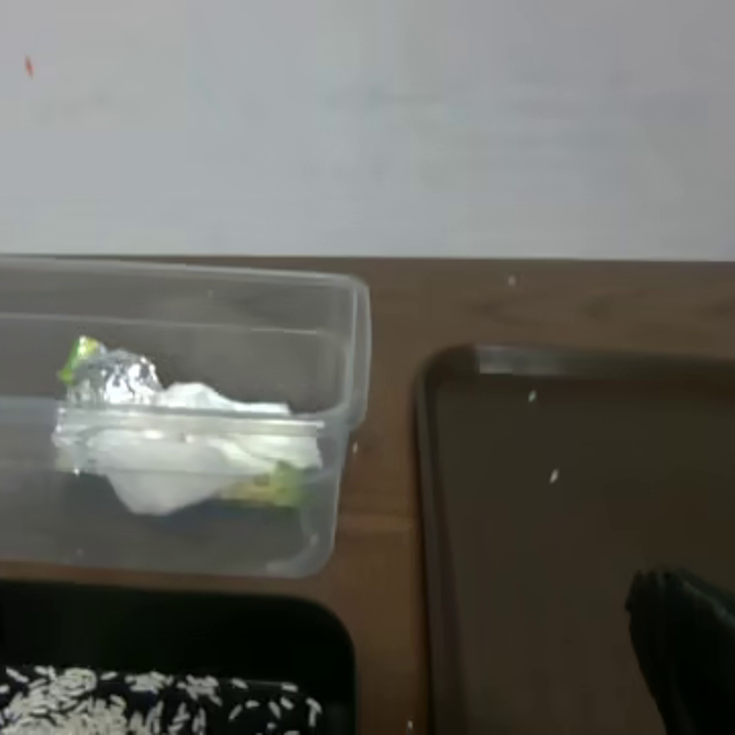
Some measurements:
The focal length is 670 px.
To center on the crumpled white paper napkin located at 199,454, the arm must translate left.
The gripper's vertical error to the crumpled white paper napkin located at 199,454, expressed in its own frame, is 74 mm down.
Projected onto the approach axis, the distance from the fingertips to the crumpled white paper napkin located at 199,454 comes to 150 mm.
